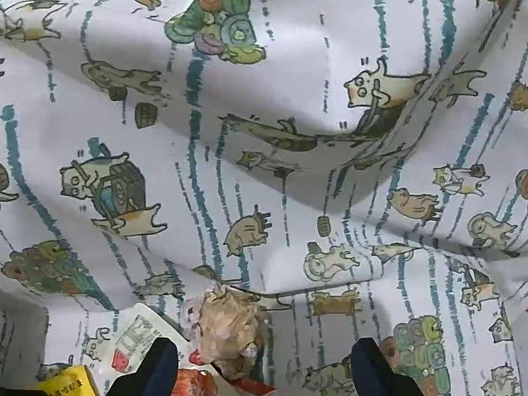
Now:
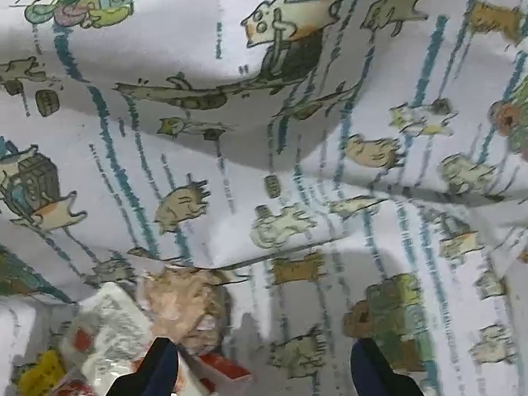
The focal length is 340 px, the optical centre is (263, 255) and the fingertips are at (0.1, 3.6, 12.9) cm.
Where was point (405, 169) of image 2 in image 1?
[439, 222]
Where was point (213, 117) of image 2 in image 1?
[294, 158]
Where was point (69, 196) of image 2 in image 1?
[153, 207]
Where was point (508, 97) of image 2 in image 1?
out of view
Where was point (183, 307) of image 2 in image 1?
[236, 327]
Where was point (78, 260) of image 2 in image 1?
[134, 269]
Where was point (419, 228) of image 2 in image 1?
[445, 275]
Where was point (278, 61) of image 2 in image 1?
[370, 123]
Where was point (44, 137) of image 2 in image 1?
[136, 147]
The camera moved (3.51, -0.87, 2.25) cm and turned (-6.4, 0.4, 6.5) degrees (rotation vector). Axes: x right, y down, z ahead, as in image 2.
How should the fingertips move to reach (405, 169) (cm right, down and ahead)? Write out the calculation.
Same point in image 1: (439, 222)
Lens distortion: too large to triangulate
Depth by eye ≈ 22.5 cm
Right of the camera ≈ 10.2 cm
Down from the camera ≈ -6.2 cm
Offset = (right, down, depth) - fingertips = (10.2, -6.2, 22.5) - (0.1, 3.6, 12.9) = (10.1, -9.8, 9.6) cm
Between the fingers? no
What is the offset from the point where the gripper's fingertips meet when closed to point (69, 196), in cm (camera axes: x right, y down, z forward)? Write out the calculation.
Same point in image 1: (153, 207)
Lens distortion: too large to triangulate
Depth by eye ≈ 15.4 cm
Right of the camera ≈ -10.1 cm
Down from the camera ≈ -3.1 cm
Offset = (right, down, depth) - fingertips = (-10.1, -3.1, 15.4) - (0.1, 3.6, 12.9) = (-10.2, -6.7, 2.5) cm
Between the fingers? no
